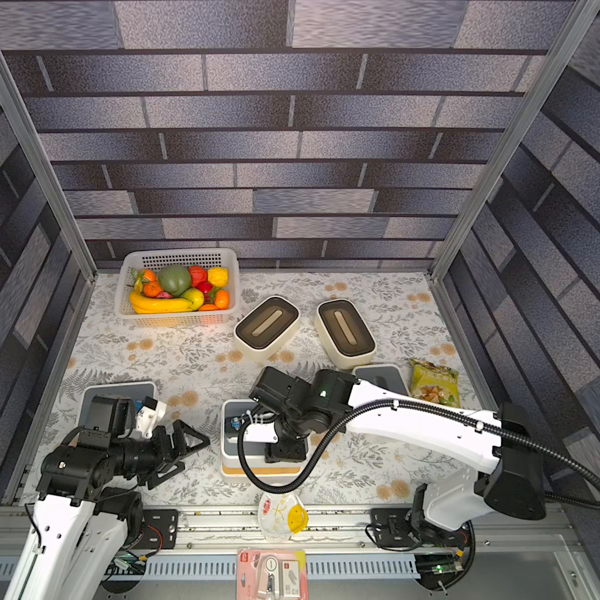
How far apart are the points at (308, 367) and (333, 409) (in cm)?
51.1
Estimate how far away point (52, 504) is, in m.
0.472
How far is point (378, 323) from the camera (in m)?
1.102
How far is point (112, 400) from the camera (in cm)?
57.0
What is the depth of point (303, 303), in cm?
115.2
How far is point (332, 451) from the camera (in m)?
0.861
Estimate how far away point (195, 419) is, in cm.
90.7
